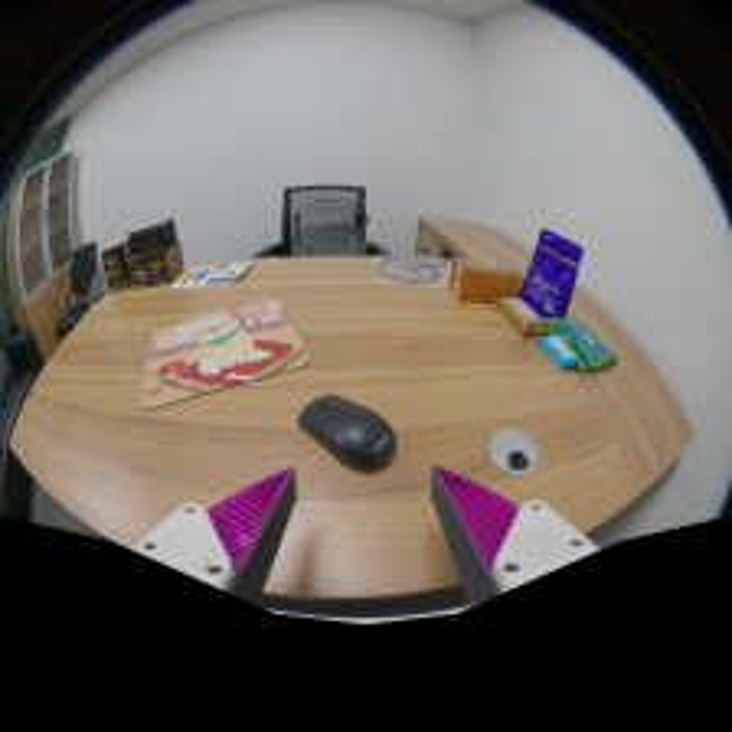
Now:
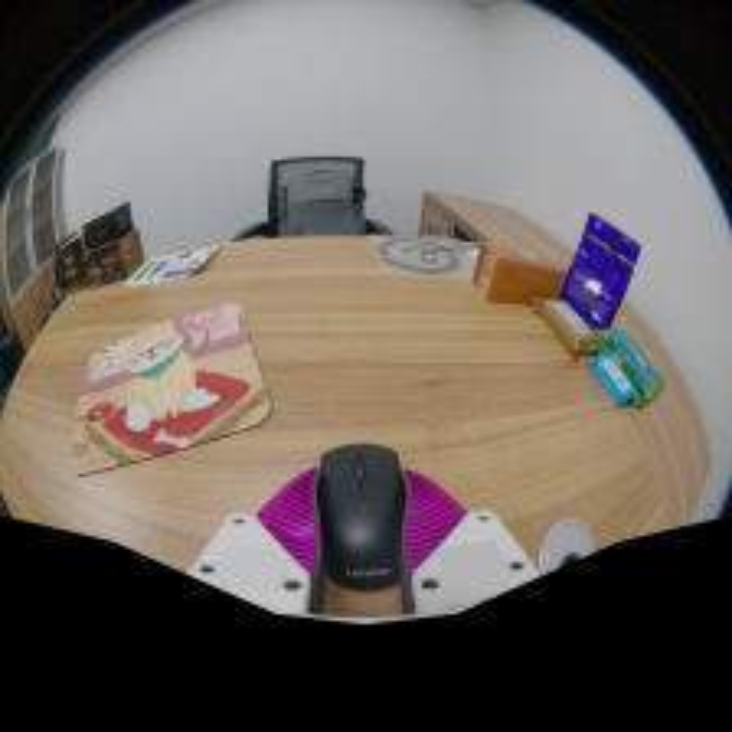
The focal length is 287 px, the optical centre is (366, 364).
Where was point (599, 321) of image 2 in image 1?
[552, 312]
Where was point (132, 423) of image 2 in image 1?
[205, 370]
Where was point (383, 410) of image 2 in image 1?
[380, 359]
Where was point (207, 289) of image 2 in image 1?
[250, 291]
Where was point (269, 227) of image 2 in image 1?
[283, 248]
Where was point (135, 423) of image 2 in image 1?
[208, 370]
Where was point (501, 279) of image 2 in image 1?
[467, 284]
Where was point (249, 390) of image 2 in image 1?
[294, 349]
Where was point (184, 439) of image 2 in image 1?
[250, 376]
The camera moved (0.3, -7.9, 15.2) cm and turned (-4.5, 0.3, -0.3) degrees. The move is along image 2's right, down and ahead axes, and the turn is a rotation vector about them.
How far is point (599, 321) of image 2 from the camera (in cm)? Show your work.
In image 1: (552, 312)
Lens distortion: too large to triangulate
Depth by eye ≈ 36.4 cm
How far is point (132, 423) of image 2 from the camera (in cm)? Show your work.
In image 1: (205, 370)
Lens distortion: too large to triangulate
Depth by eye ≈ 20.7 cm
